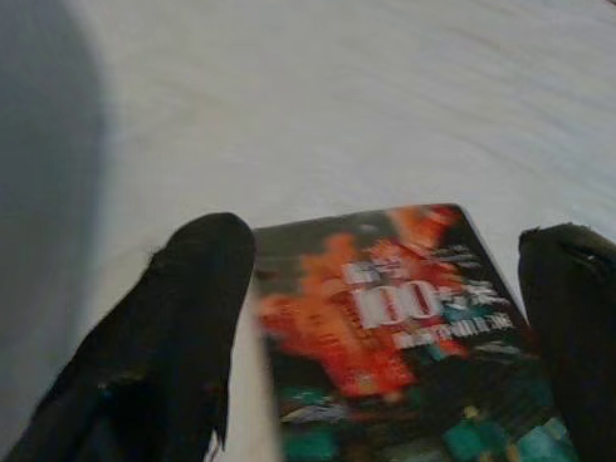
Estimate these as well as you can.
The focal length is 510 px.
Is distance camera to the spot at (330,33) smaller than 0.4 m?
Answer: No
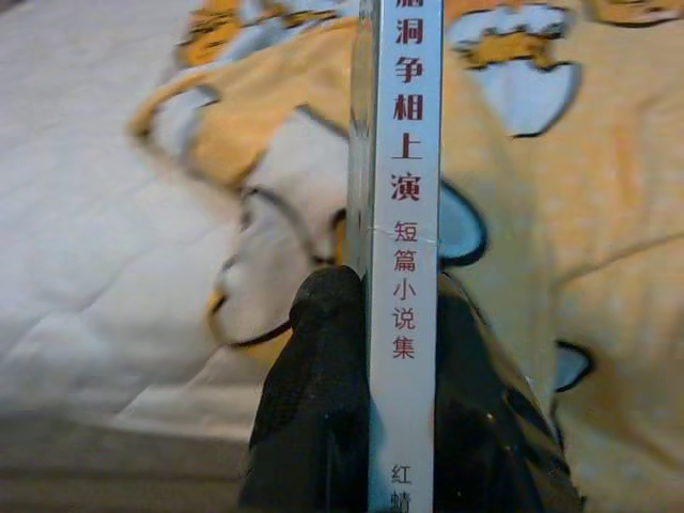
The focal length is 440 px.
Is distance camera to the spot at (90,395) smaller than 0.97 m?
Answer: Yes
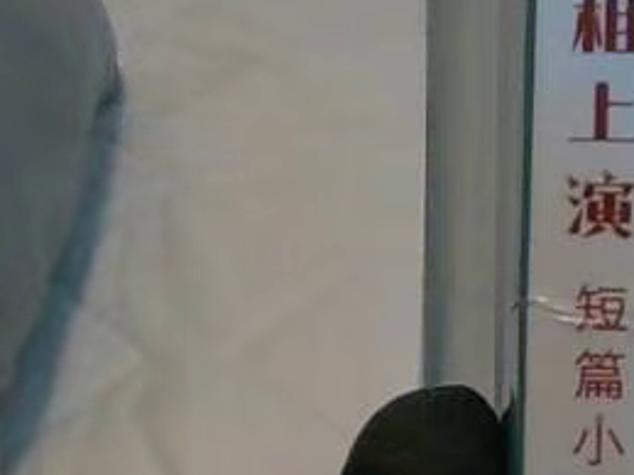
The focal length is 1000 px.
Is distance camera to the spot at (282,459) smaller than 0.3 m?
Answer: No
